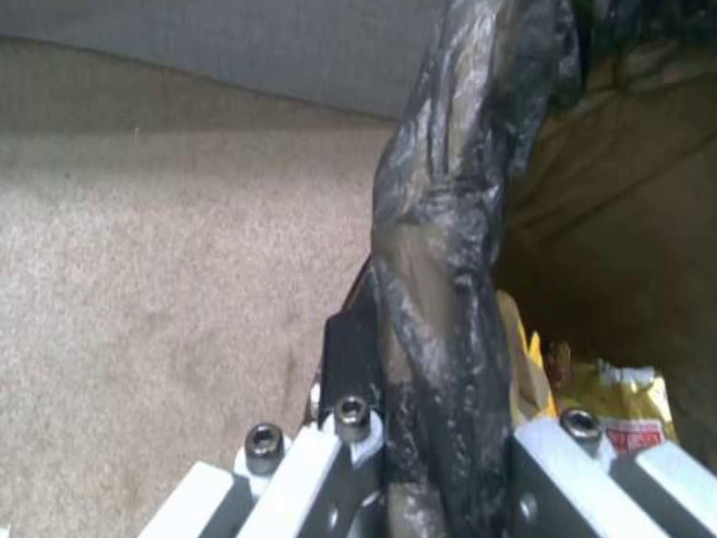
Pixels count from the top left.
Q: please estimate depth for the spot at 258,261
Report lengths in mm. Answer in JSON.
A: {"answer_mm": 476}
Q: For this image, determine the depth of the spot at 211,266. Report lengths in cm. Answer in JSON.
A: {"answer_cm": 46.6}
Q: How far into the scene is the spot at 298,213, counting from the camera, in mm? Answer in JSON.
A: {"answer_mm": 508}
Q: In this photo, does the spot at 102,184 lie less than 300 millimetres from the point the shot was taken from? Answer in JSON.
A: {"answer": false}
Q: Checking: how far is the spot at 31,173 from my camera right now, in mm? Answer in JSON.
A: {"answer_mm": 481}
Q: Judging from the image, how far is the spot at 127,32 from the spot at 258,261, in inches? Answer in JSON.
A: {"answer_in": 11.0}
